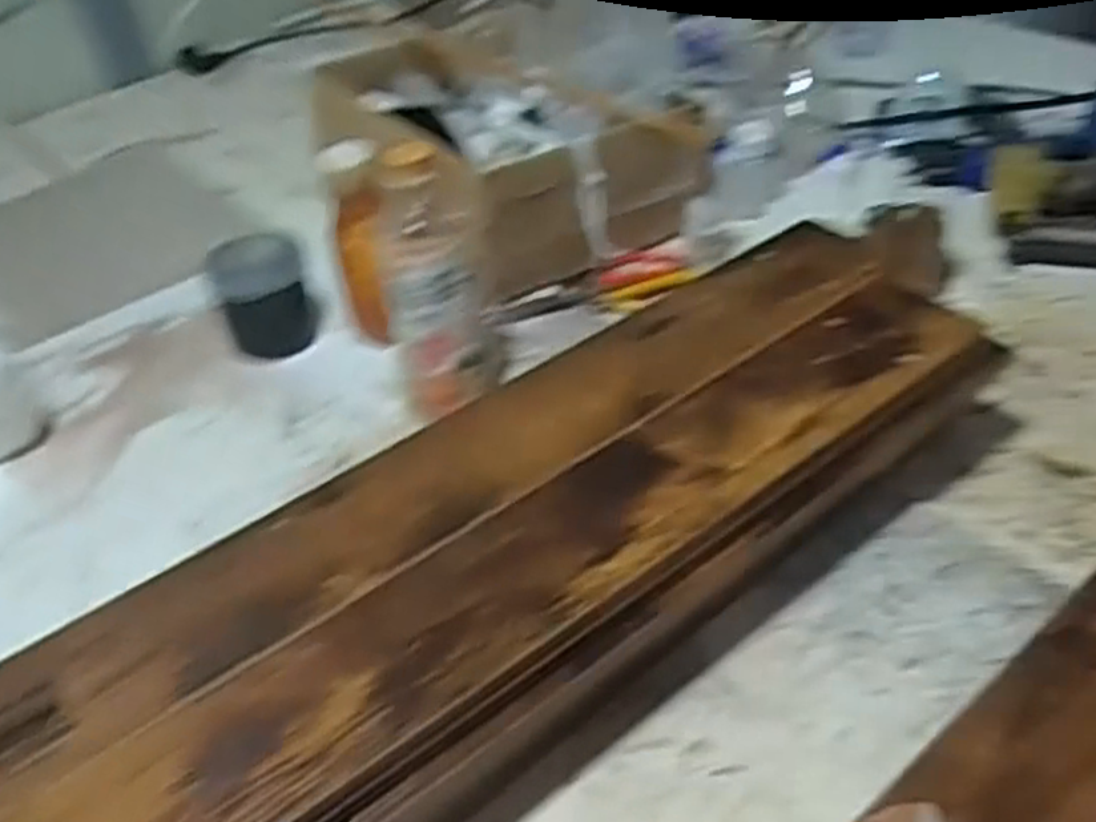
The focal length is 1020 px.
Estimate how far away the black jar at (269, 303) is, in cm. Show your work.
Endpoints: (244, 235), (285, 358)
True size ≈ 10.9 cm
Size in the image = √((285 − 244)² + (358 − 235)²) = 130 px
Depth = focal length × true size / size in the image = 1020 × 10.9 / 130 = 85.5 cm
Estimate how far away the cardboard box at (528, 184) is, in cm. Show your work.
Endpoints: (310, 96), (683, 226)
True size ≈ 38.0 cm
Size in the image = √((683 − 310)² + (226 − 96)²) = 395 px
Depth = focal length × true size / size in the image = 1020 × 38.0 / 395 = 98.1 cm
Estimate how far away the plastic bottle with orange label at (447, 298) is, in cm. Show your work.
Endpoints: (397, 143), (463, 406)
True size ≈ 19.2 cm
Size in the image = √((463 − 397)² + (406 − 143)²) = 271 px
Depth = focal length × true size / size in the image = 1020 × 19.2 / 271 = 72.3 cm
